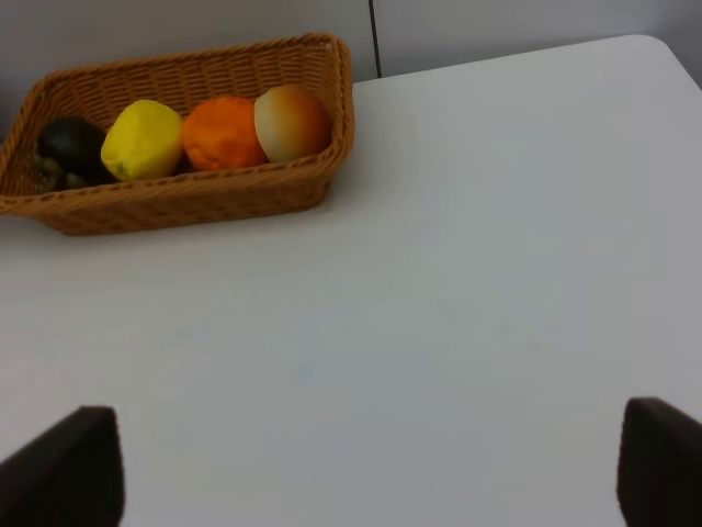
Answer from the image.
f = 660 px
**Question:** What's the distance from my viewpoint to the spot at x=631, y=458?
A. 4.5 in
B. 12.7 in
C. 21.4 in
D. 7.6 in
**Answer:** A.

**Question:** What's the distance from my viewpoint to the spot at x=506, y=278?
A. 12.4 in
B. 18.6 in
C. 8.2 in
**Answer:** B.

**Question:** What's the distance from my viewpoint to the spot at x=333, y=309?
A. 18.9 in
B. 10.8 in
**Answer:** A.

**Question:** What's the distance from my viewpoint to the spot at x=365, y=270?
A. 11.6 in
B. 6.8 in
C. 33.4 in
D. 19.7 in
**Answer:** D.

